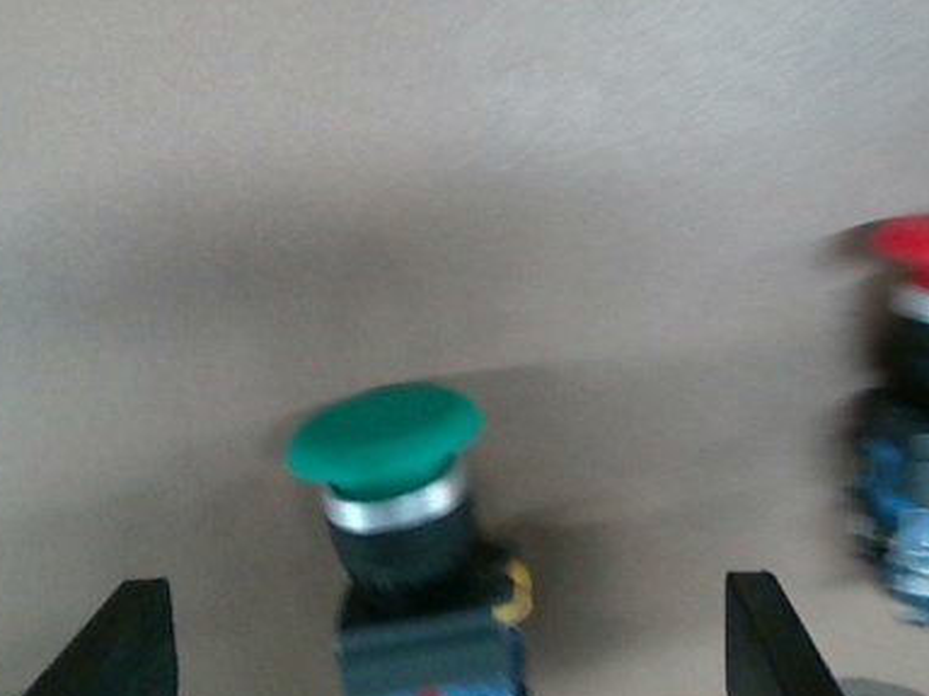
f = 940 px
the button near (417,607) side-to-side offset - 0.7 centimetres left
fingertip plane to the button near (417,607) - 1.0 centimetres
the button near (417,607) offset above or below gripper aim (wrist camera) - 0.8 centimetres down
